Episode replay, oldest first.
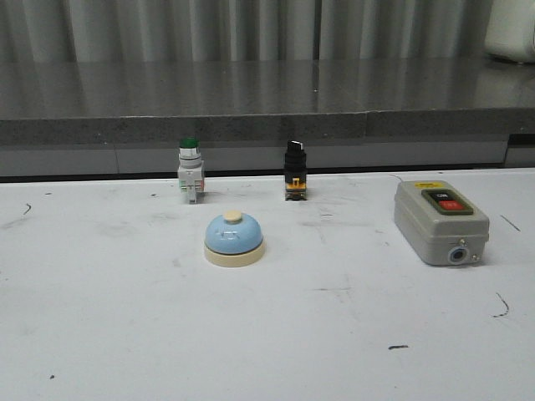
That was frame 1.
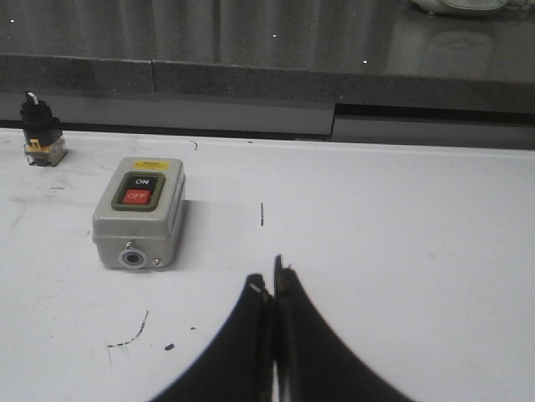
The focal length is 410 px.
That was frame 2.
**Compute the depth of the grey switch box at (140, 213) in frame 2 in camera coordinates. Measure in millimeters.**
Around 307 millimeters.

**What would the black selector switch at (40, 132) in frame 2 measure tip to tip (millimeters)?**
Around 68 millimeters.

